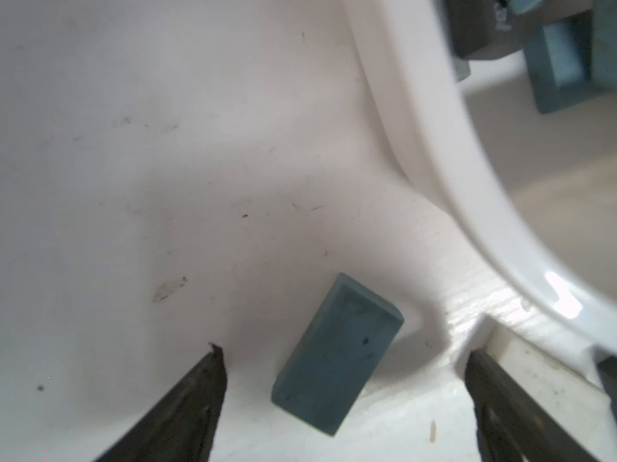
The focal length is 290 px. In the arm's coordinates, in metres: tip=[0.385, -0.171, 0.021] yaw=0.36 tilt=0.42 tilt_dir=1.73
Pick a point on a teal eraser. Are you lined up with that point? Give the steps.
Teal eraser: pixel (336, 355)
Where the gripper would land: (342, 363)
Gap right in the image ~ -0.003 m
Gap up in the image ~ 0.004 m
Image right, in the arm's axes = (cos(yaw), sin(yaw)) = (cos(0.36), sin(0.36)) = (0.936, 0.352)
Image up, in the arm's axes = (-sin(yaw), cos(yaw)) = (-0.352, 0.936)
Move = gap right * image right + gap up * image up = -0.003 * (0.936, 0.352) + 0.004 * (-0.352, 0.936) = (-0.004, 0.003) m
New position = tip + move = (0.385, -0.171) + (-0.004, 0.003) = (0.381, -0.168) m
Distance to move = sqrt((-0.004)**2 + 0.003**2) = 0.005 m
Lined up (within 0.02 m)? 0.005 < 0.02, so yes
